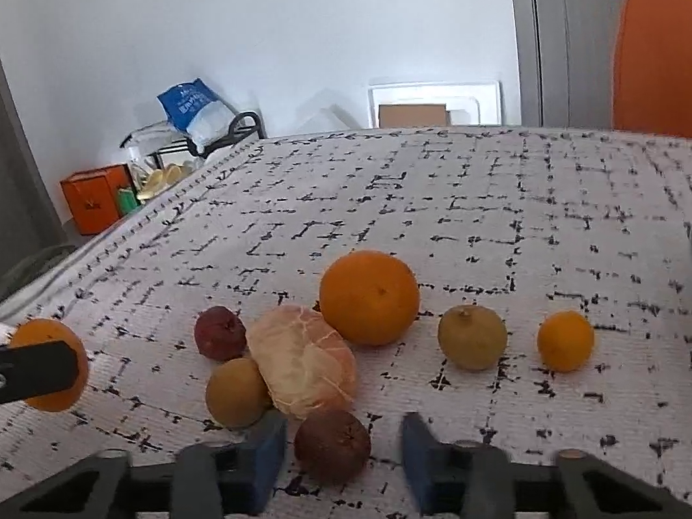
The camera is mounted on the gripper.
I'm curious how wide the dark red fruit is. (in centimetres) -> 2.7cm
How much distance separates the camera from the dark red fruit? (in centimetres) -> 15.4cm
